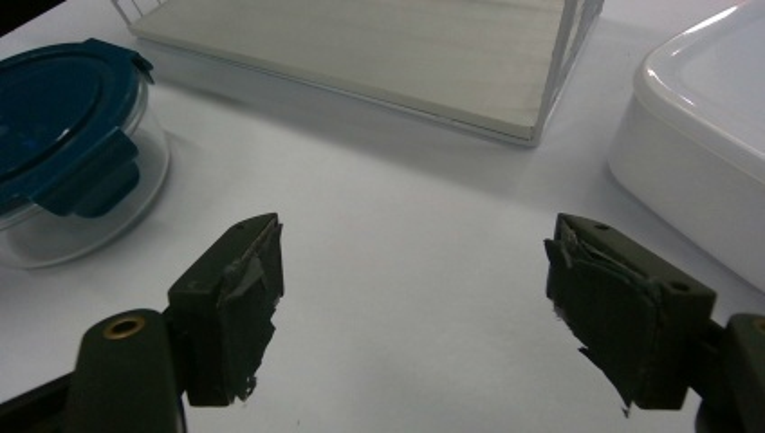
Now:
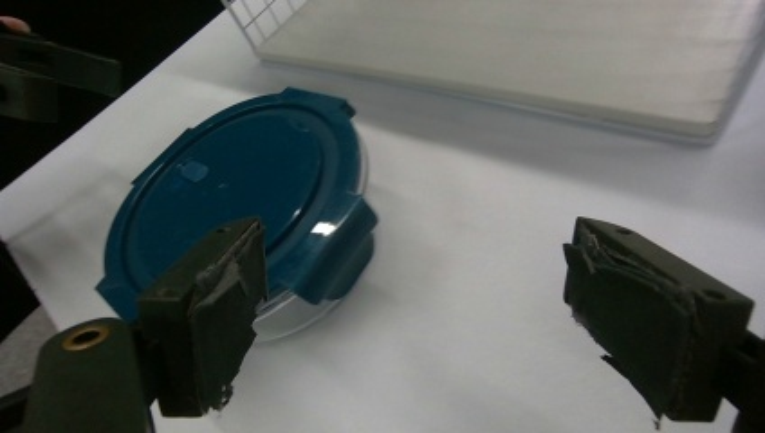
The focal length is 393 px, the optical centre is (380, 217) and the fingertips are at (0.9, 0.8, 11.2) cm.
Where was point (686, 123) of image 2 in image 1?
[514, 127]
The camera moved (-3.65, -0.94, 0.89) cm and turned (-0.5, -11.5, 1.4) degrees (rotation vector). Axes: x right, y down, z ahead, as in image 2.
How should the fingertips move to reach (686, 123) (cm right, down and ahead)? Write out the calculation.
Same point in image 1: (514, 127)
Lens distortion: small
Without the rotation = (514, 127) rotated by (0.5, 11.5, -1.4) degrees = (608, 110)
Shift in x = 608 - 686 = -78 px
Pixels from centre = 608 - 380 = 228 px
Depth = (focal length * move right - pixels from centre * move ahead) / shift = (393 * (-3.65) - 228 * 0.89) / (-78) = (-1434.45 - 202.92) / (-78) = -1637.37 / (-78) = 21.0 cm
Right of the camera ≈ 16.6 cm
Down from the camera ≈ -5.1 cm
Offset = (right, down, depth) - fingertips = (16.6, -5.1, 21.0) - (0.9, 0.8, 11.2) = (15.7, -5.9, 9.8) cm
Between the fingers? no
